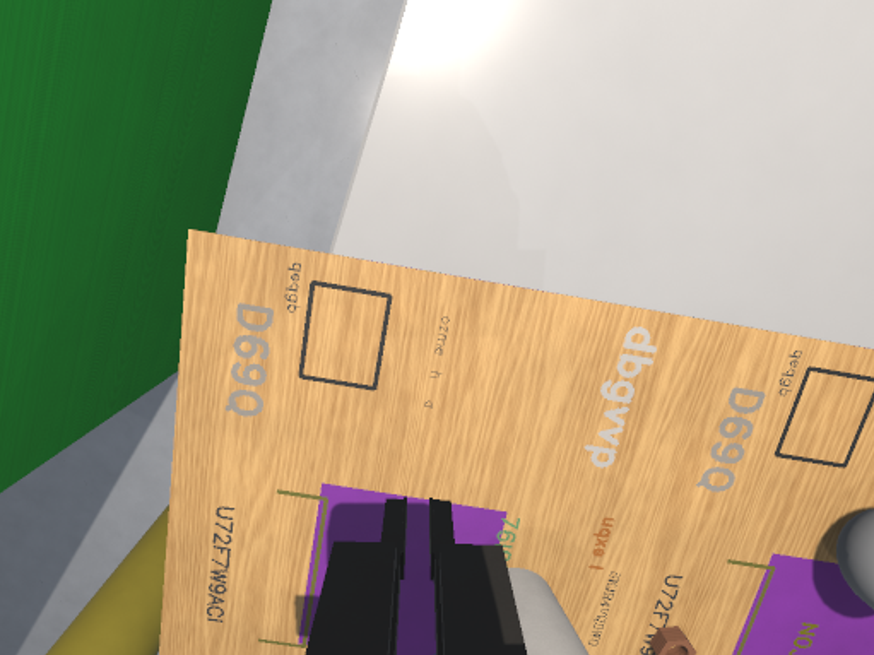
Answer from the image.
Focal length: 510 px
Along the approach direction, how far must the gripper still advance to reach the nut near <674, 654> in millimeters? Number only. 103
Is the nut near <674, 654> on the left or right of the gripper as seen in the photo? right
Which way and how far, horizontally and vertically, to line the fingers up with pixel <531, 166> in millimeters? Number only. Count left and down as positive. -51, -105
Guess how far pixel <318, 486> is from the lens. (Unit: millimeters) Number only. 275
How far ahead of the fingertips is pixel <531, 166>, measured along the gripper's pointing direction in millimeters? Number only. 115
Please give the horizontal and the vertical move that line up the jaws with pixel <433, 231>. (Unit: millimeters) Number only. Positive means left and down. -6, -76
